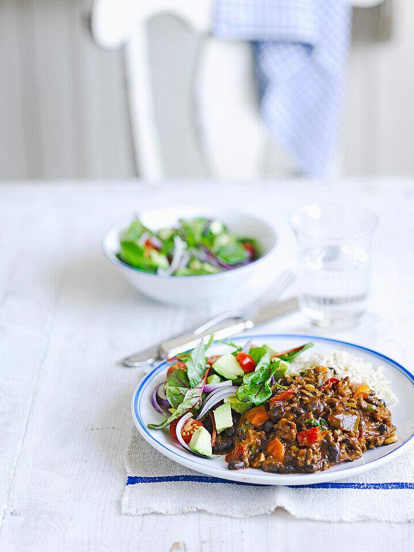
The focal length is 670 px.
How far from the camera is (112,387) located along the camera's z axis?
818 millimetres

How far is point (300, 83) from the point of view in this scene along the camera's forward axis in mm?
1828

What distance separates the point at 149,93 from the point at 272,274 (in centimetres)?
82

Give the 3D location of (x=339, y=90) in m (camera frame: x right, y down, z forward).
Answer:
(0.37, -0.52, 1.88)

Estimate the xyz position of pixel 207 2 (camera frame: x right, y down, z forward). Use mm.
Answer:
(0, -648, 1580)

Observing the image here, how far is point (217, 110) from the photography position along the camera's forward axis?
1.76 m

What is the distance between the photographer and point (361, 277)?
0.93m

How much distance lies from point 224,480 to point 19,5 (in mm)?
2206

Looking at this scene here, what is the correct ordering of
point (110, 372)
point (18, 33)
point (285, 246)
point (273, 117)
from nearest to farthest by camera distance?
point (110, 372)
point (285, 246)
point (273, 117)
point (18, 33)

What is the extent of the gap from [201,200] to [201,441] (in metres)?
0.85

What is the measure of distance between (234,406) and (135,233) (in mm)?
491

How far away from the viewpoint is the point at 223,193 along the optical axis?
144 centimetres

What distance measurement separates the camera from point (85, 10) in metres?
1.42

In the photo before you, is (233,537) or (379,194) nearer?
(233,537)

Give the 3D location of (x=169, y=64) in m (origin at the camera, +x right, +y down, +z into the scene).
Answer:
(-0.14, -0.80, 2.51)

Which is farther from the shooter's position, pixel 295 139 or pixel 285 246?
pixel 295 139

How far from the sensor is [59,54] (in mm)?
2489

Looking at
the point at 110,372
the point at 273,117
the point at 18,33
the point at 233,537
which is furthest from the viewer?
the point at 18,33

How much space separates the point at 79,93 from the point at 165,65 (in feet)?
1.15

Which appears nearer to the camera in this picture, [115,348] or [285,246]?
[115,348]

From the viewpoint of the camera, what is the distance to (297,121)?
188cm

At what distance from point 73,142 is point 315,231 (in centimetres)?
182

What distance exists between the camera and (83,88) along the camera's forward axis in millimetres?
2554
